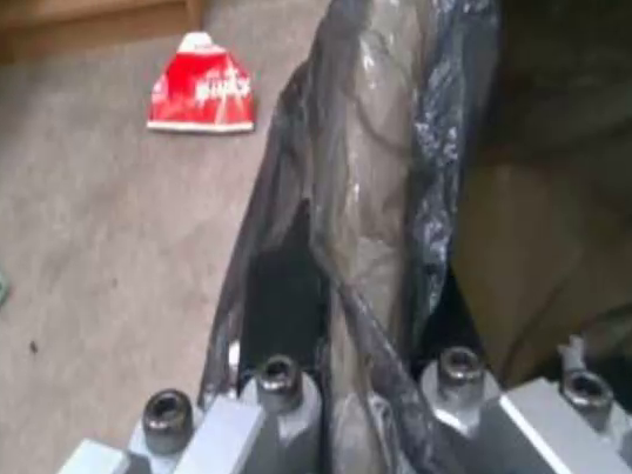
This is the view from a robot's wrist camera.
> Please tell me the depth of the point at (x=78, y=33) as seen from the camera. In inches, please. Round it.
38 inches
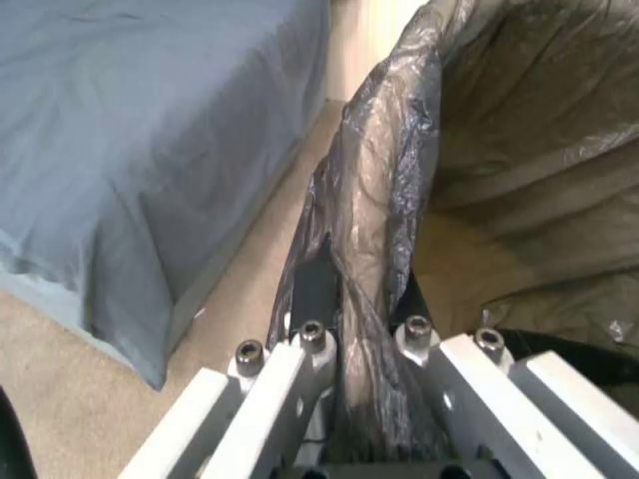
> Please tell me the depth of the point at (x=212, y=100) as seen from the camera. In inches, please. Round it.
20 inches
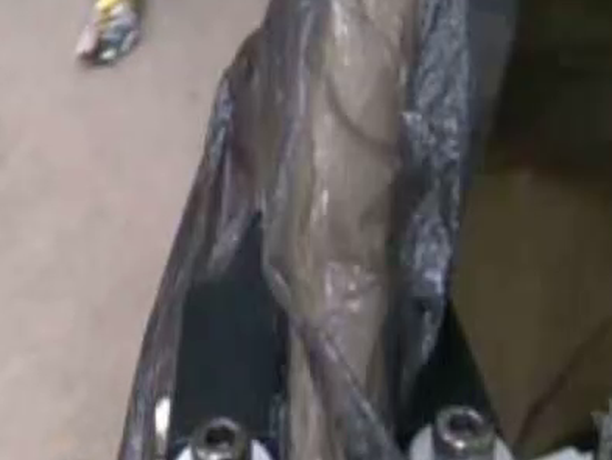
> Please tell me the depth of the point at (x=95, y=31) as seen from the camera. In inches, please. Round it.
35 inches
